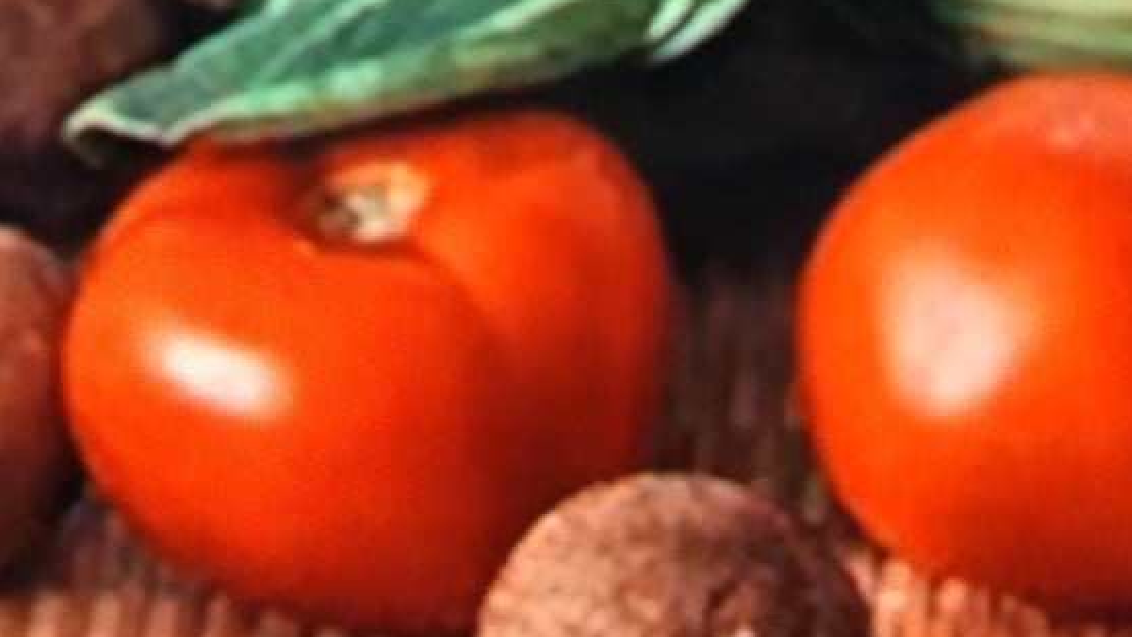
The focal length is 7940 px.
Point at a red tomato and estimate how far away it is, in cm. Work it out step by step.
Position in the image: (373, 361)
Endpoints: (76, 443), (668, 271)
Apparent span = sqrt((668 - 76)^2 + (443 - 271)^2) = 616 px
Real span: about 7.2 cm
Depth = focal length * real span / apparent span = 7940 * 7.2 / 616 = 92.8 cm
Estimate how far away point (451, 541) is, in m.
0.930
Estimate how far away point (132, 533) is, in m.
0.956
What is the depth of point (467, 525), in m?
0.929
